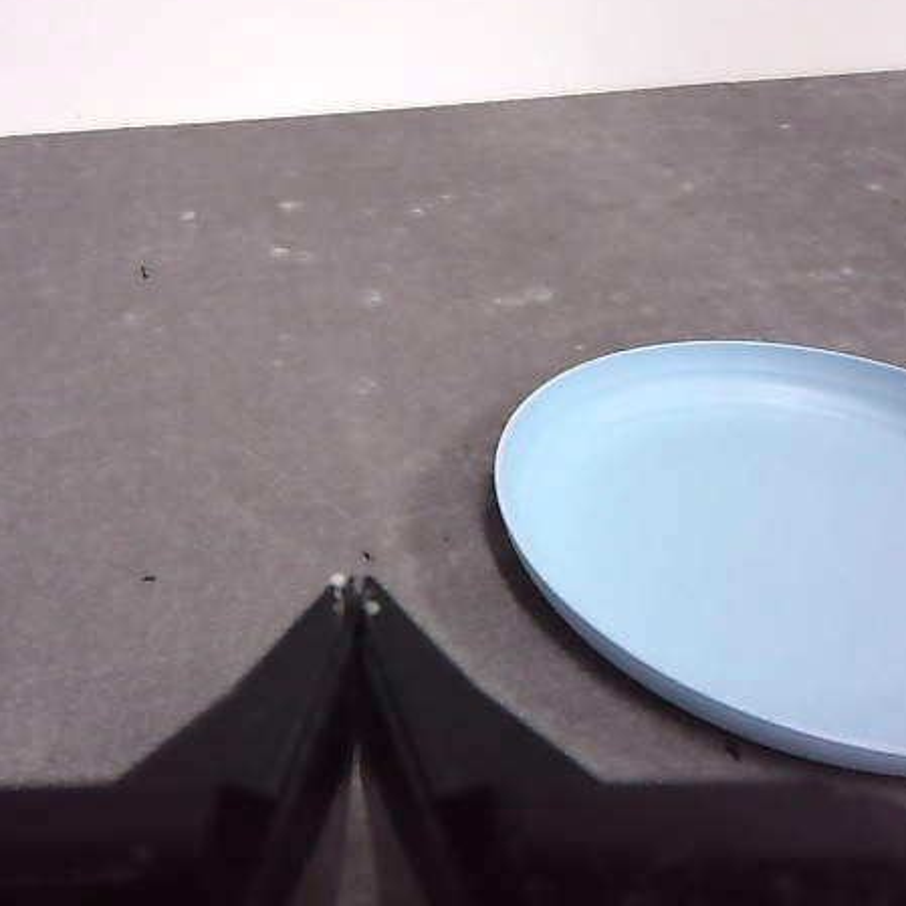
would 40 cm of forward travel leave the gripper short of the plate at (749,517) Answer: no
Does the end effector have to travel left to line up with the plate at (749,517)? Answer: no
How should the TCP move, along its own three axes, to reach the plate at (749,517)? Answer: right 13.7 cm / down 7.0 cm / forward 17.2 cm
